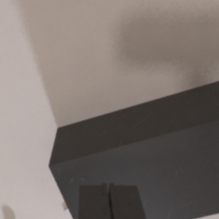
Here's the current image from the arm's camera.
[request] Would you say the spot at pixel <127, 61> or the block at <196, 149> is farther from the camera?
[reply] the spot at pixel <127, 61>
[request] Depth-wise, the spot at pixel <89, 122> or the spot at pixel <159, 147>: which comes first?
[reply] the spot at pixel <159, 147>
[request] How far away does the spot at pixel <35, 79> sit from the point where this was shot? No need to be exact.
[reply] 6 in
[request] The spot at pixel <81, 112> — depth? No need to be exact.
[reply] 6 in
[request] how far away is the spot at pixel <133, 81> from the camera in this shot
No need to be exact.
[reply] 6 in
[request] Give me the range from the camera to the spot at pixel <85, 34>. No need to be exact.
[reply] 5 in
